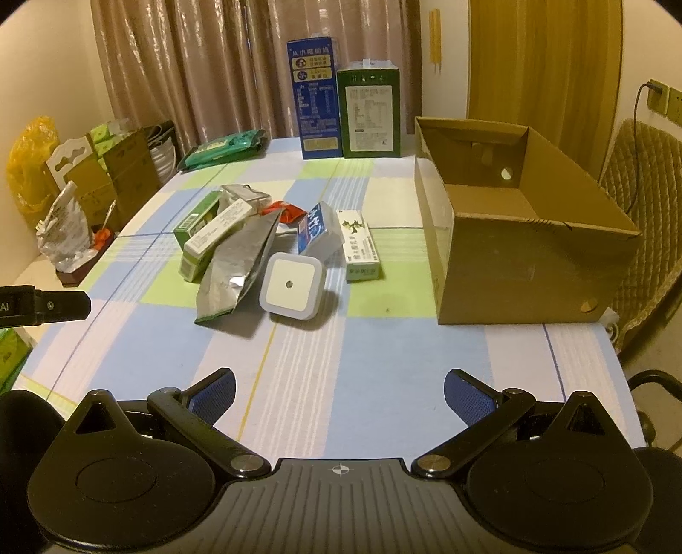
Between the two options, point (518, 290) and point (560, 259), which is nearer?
point (560, 259)

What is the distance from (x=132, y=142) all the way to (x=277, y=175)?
1.05 m

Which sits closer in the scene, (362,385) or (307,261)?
(362,385)

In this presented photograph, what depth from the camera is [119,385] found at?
0.30 meters

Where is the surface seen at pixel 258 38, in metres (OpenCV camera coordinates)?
(-0.395, -1.252, 1.149)

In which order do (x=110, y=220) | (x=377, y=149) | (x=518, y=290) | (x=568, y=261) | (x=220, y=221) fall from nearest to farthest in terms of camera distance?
(x=568, y=261) < (x=518, y=290) < (x=220, y=221) < (x=377, y=149) < (x=110, y=220)

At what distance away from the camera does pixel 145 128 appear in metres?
1.39

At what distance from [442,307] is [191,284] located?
0.33 m

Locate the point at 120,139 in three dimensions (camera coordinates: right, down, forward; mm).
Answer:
(-1022, -730, 1098)

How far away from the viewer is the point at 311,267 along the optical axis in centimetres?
32.7

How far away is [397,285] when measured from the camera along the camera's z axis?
37.5cm

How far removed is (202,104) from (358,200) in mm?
1485

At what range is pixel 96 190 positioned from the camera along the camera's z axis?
99.2 centimetres

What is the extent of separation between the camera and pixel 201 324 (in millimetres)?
354

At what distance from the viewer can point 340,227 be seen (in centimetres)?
40.5

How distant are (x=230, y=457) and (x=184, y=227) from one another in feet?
1.42

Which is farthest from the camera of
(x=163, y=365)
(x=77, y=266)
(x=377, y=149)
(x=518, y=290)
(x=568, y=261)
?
(x=77, y=266)

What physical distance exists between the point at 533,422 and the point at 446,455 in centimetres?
3.5

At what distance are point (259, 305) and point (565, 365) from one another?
348mm

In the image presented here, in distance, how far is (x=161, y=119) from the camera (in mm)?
1478

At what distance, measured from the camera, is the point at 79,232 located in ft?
3.11

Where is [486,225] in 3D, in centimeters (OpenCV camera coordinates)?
(11.8, -5.7, 23.4)

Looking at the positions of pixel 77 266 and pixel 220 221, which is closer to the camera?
pixel 220 221
